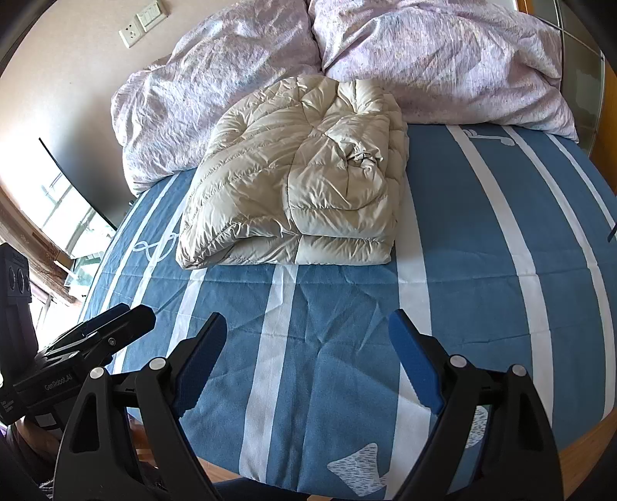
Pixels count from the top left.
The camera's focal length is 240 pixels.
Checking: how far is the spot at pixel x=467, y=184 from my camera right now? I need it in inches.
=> 9.4in.
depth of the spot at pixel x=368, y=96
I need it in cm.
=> 23.6cm.
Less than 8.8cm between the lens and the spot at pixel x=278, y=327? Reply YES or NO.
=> NO.
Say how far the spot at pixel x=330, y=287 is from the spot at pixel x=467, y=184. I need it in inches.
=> 8.5in.
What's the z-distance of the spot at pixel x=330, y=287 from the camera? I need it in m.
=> 0.209m.
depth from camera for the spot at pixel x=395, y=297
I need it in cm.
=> 18.9cm.
